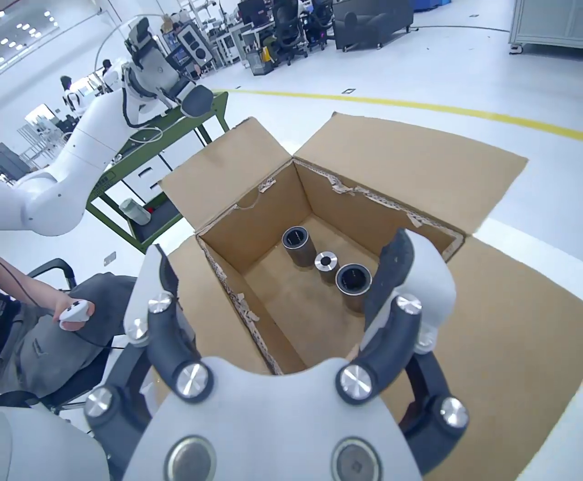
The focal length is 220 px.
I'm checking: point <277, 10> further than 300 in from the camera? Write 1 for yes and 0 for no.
0
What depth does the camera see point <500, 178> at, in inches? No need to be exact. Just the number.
8
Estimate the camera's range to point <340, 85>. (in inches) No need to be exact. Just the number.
103
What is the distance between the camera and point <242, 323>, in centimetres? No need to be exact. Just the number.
24
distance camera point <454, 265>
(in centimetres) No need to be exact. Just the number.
19
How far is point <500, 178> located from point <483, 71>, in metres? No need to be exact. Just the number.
2.69
